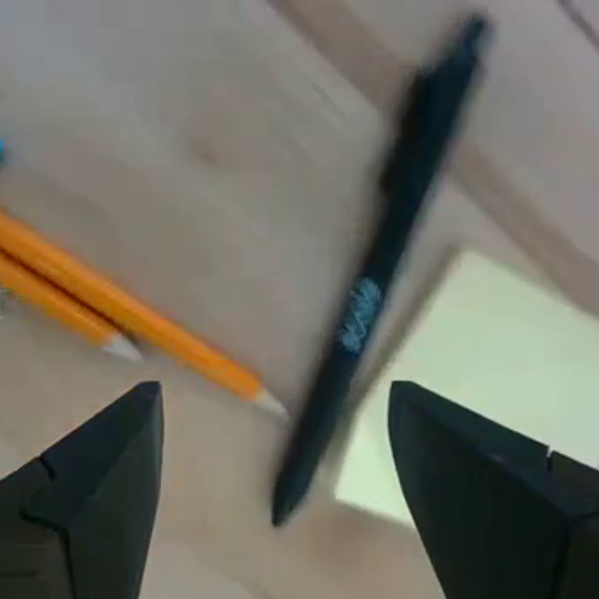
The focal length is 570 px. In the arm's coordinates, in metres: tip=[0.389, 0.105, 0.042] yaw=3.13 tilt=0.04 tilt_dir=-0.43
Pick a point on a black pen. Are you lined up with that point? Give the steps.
Black pen: at (378, 284)
Spot straight below the gripper: (281, 321)
Offset right in the picture: about 0.025 m
Offset up in the picture: about 0.010 m
Picture right, in the arm's axes = (cos(yaw), sin(yaw)) = (cos(3.13), sin(3.13)) = (-1.000, 0.012)
Picture up, in the arm's axes = (-sin(yaw), cos(yaw)) = (-0.012, -1.000)
Move = offset right * picture right + offset up * picture up = 0.025 * (-1.000, 0.012) + 0.010 * (-0.012, -1.000) = (-0.025, -0.010) m
New position = tip + move = (0.389, 0.105) + (-0.025, -0.010) = (0.364, 0.095) m
Length of the move = sqrt((-0.025)^2 + (-0.010)^2) = 0.027 m
Lined up (within 0.02 m)? 0.027 >= 0.02, so no
